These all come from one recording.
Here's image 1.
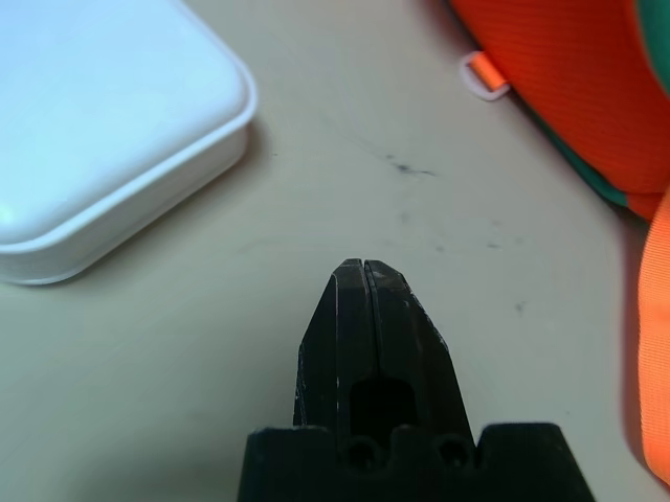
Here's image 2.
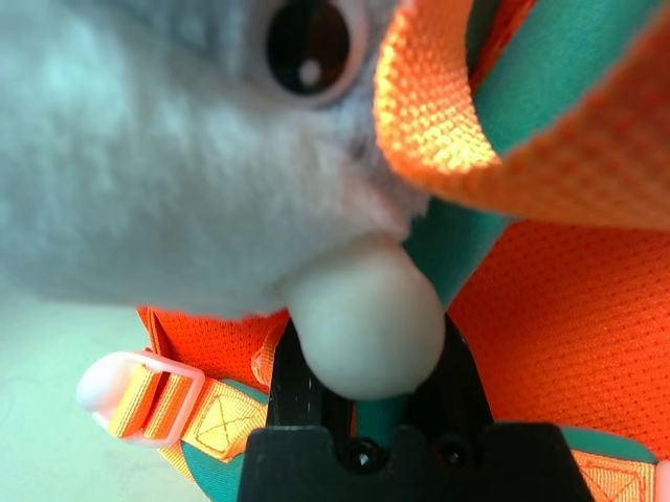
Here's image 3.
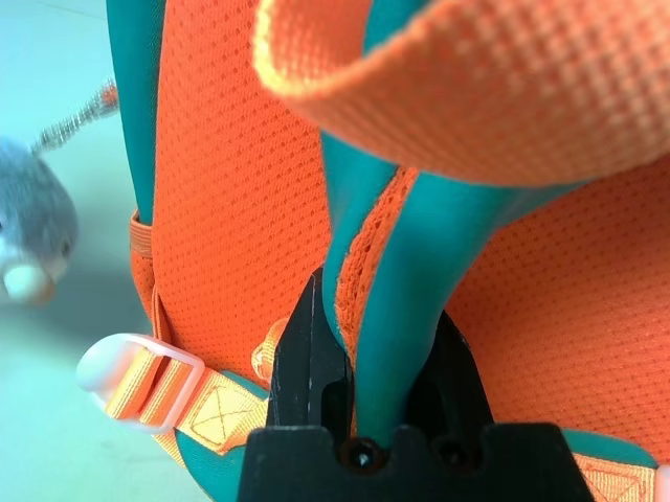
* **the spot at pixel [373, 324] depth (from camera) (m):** 0.074
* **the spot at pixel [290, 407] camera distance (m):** 0.073
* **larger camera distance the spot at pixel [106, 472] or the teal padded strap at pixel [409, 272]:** spot at pixel [106, 472]
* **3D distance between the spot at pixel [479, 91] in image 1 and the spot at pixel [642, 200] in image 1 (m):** 0.090
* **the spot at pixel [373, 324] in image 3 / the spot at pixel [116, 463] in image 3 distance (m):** 0.167
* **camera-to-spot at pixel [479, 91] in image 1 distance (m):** 0.202
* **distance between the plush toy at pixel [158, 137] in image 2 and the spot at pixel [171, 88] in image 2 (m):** 0.007
